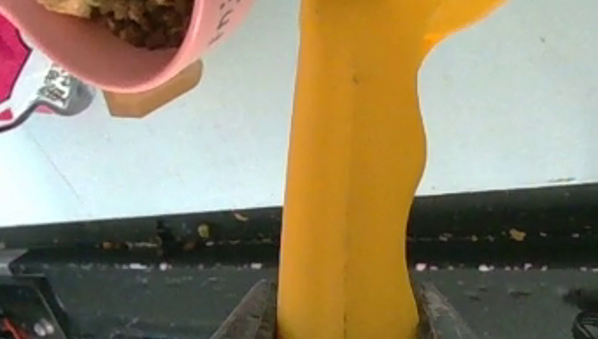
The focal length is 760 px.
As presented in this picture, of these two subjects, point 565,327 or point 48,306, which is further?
point 48,306

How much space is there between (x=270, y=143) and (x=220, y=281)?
0.353 feet

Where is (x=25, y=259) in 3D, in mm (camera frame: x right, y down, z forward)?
(-196, 65, 554)

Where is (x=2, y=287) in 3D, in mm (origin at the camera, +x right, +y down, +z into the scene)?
(-221, 89, 577)

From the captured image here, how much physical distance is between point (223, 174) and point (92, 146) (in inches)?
3.81

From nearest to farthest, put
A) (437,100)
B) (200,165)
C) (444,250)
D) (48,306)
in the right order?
(437,100) → (444,250) → (200,165) → (48,306)

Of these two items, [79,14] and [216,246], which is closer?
[79,14]

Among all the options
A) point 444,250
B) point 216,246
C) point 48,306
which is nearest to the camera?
point 444,250

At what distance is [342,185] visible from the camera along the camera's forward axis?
115 mm

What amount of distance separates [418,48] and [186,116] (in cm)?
27.1

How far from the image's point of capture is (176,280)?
458 millimetres

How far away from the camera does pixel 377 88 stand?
0.402ft

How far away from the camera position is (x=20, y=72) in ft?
1.21

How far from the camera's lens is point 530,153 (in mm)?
289

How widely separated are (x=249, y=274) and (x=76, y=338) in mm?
207

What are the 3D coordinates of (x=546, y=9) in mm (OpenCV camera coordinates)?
(86, -56, 260)

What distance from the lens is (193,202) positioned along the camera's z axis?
0.42 m

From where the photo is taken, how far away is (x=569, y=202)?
29.5cm

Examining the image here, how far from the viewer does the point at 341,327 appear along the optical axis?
0.11 meters

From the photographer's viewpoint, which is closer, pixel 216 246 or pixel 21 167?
pixel 216 246

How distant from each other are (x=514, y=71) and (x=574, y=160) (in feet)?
0.13

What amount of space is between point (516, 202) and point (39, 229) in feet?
1.17

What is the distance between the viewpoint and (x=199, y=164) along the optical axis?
0.40 m
